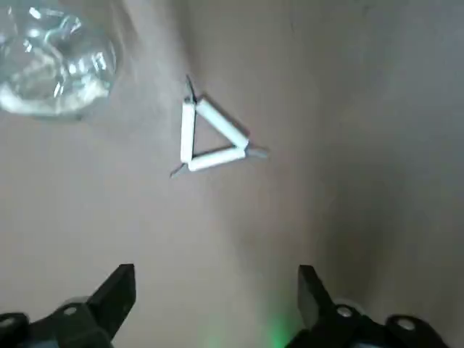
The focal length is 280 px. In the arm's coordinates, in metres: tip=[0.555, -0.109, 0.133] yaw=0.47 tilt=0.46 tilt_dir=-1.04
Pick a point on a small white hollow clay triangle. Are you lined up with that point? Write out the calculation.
Small white hollow clay triangle: pixel (211, 140)
Spot straight below the gripper: (222, 154)
Offset right in the picture ≈ -0.010 m
Offset up in the picture ≈ 0.013 m
Picture right, in the arm's axes = (cos(yaw), sin(yaw)) = (cos(0.47), sin(0.47)) = (0.892, 0.453)
Picture up, in the arm's axes = (-sin(yaw), cos(yaw)) = (-0.453, 0.892)
Move = offset right * picture right + offset up * picture up = -0.010 * (0.892, 0.453) + 0.013 * (-0.453, 0.892) = (-0.015, 0.007) m
Goal = tip + move = (0.555, -0.109) + (-0.015, 0.007) = (0.540, -0.102) m
Length of the move = sqrt((-0.015)^2 + 0.007^2) = 0.017 m
Lined up (within 0.02 m)? 0.017 < 0.02, so yes
